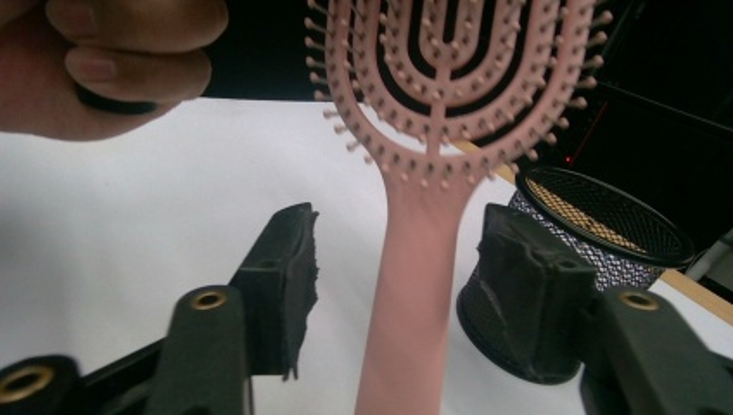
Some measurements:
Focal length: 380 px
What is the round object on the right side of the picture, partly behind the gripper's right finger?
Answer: A black mesh cup
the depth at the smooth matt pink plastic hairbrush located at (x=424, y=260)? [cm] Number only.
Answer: 10.5
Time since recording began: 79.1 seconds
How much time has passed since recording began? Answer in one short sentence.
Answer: 79.1 seconds have passed since recording began.
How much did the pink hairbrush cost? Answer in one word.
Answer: Unknown
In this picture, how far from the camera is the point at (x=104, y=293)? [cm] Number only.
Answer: 19.3
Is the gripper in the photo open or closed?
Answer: The gripper is open.
